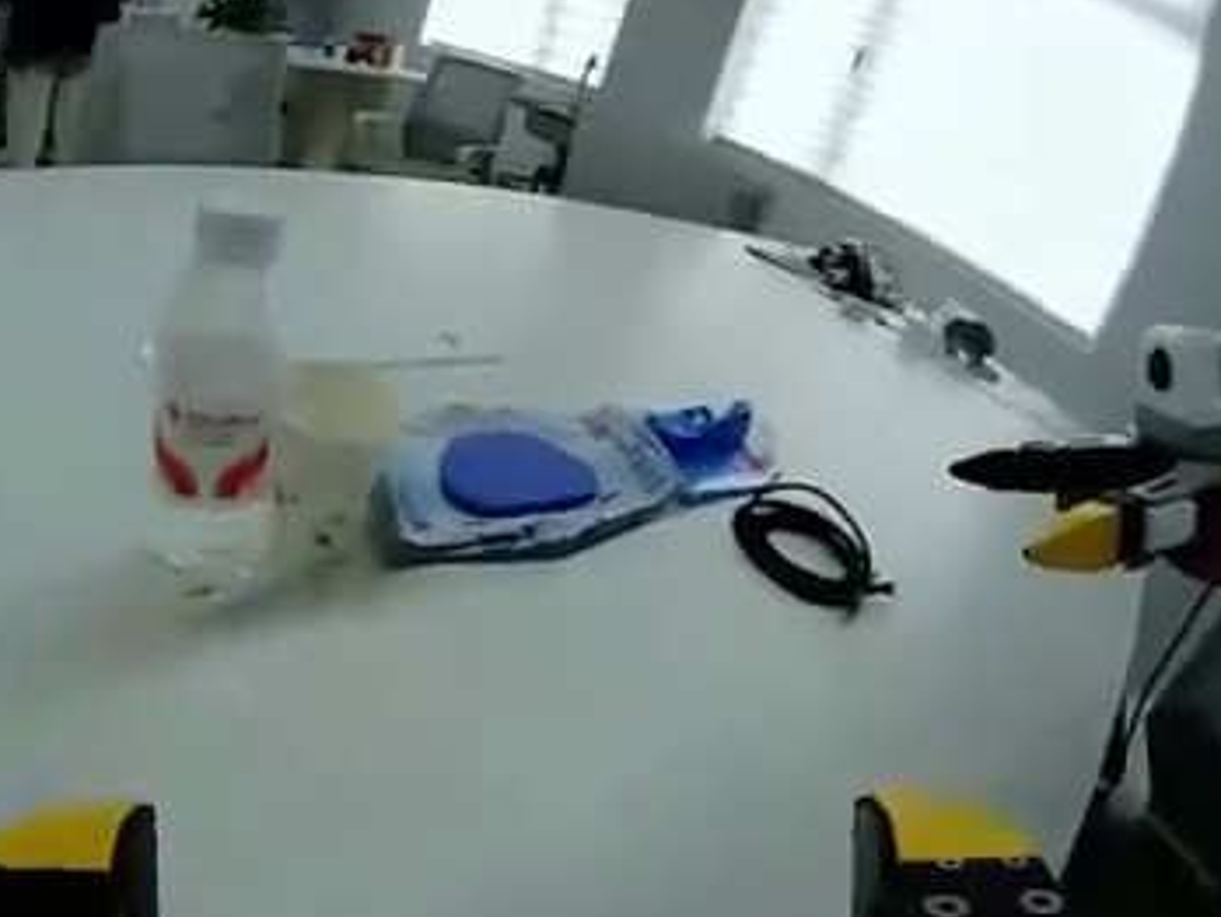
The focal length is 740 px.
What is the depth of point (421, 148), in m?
2.948
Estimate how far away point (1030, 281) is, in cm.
184.0
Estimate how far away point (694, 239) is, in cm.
137.7
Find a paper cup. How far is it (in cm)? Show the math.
Location: (337, 414)
Endpoints: (335, 365), (335, 558)
Span in the image = 558 - 365 = 193 px
Actual span ≈ 9.4 cm
Depth = focal length * actual span / span in the image = 740 * 9.4 / 193 = 36.0 cm
